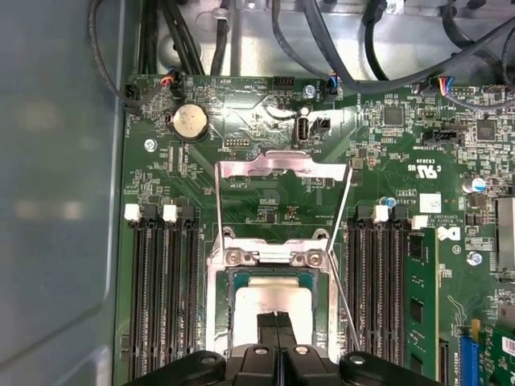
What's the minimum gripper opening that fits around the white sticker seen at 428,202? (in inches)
0.5 inches
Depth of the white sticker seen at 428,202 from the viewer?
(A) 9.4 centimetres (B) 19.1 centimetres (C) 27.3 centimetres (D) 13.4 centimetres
B
